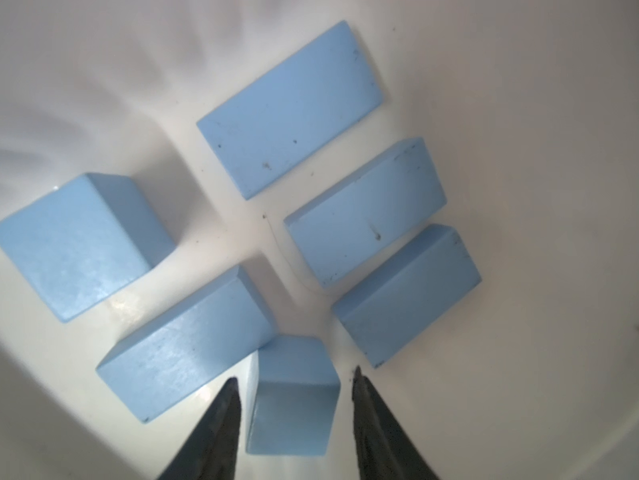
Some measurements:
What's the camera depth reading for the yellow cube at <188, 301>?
Not found
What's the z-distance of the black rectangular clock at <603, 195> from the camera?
Not in view
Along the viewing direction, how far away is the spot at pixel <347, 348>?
About 13.1cm
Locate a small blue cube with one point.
<294, 407>
